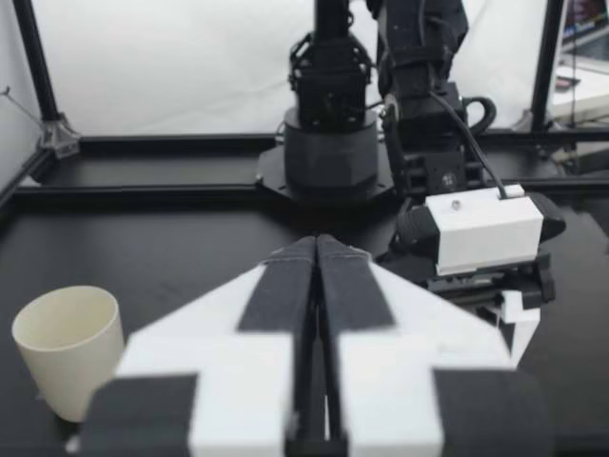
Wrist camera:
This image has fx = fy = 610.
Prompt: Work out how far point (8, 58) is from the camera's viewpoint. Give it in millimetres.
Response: About 807 mm

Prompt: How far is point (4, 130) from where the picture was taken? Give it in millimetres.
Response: About 789 mm

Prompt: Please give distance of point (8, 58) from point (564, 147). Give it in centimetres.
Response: About 79.7 cm

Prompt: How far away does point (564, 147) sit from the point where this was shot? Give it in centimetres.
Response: About 91.5 cm

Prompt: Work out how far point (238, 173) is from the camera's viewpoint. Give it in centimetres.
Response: About 83.7 cm

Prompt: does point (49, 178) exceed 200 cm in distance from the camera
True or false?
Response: False

